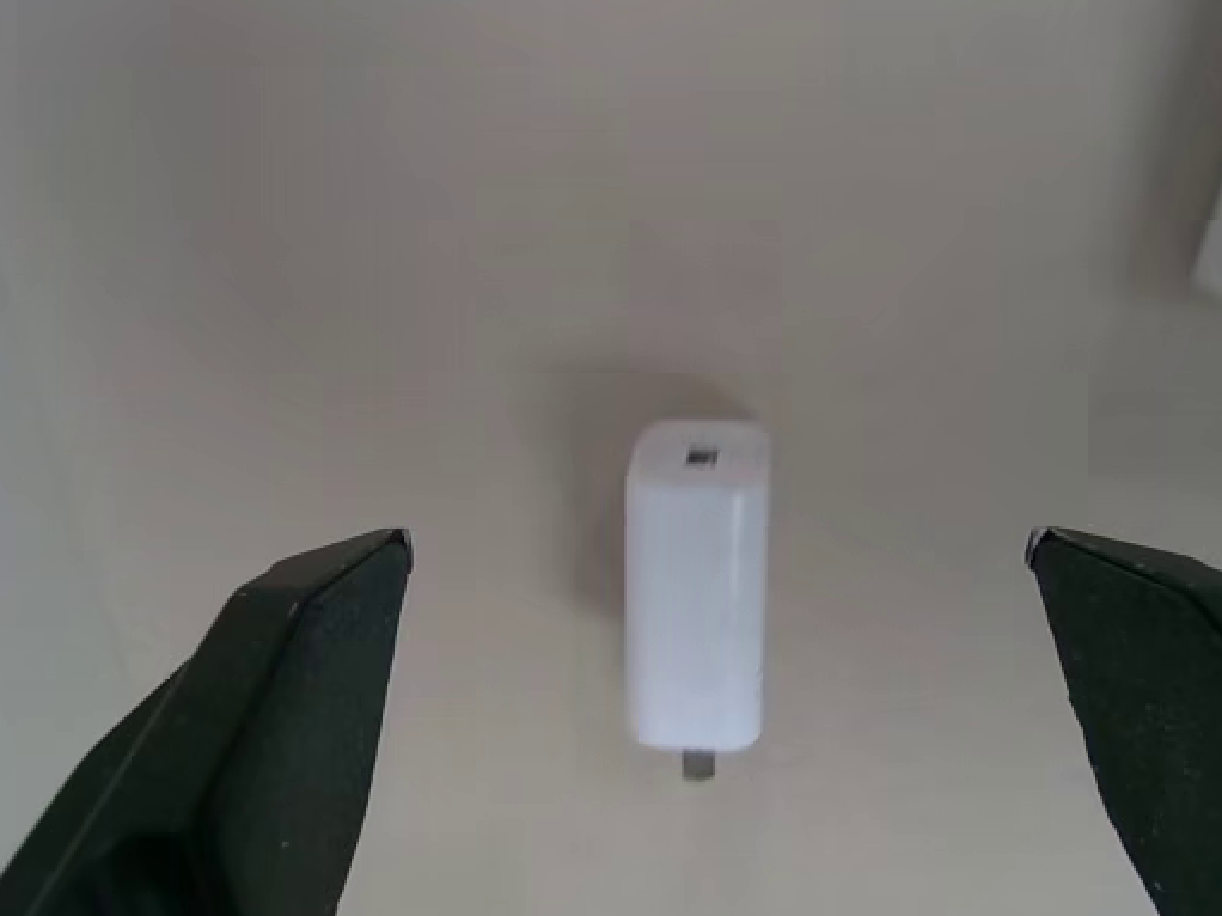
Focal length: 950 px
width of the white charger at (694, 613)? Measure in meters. 0.023 m.
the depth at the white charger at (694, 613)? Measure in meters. 0.156 m.
